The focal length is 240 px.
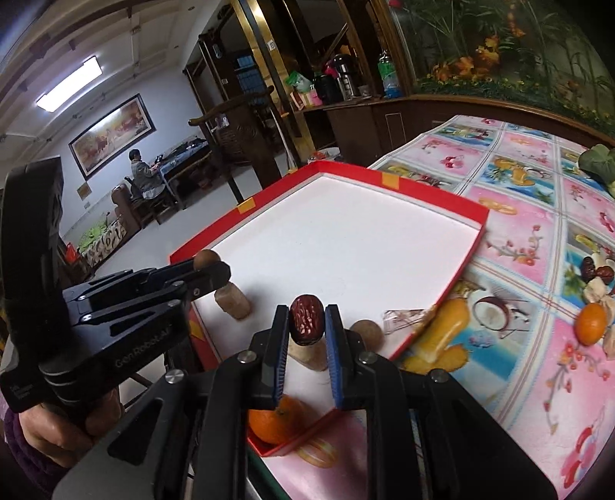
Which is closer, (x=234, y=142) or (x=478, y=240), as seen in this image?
(x=478, y=240)

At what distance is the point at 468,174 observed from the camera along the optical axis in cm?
27.0

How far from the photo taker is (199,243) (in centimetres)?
28.7

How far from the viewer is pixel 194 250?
286 millimetres

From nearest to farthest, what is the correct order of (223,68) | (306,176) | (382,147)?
(306,176) → (382,147) → (223,68)

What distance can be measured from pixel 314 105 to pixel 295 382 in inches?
74.75

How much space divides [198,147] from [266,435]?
153.29 inches

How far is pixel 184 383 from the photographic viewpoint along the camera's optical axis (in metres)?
0.061

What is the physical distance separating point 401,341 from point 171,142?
5.217 m

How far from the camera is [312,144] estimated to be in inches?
78.88

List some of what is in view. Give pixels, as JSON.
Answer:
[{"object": "ceiling light panel", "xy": [71, 82]}]

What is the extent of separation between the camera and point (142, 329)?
0.262ft

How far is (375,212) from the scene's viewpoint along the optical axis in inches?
9.96

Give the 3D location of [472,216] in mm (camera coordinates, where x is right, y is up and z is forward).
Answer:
(162, 36, 186)

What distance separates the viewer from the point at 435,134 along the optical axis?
15.35 inches

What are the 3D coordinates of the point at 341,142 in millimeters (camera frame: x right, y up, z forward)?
(271, 822, 1604)

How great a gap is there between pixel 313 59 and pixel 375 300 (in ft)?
7.491

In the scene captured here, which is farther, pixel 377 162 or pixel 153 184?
pixel 153 184
